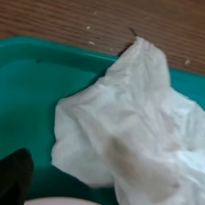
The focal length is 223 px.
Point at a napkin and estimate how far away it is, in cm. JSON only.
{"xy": [135, 129], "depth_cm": 17.5}
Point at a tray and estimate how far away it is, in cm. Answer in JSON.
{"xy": [5, 109], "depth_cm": 17.8}
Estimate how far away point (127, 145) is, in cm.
17.0
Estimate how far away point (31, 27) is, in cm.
19.0
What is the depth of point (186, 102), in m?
0.21
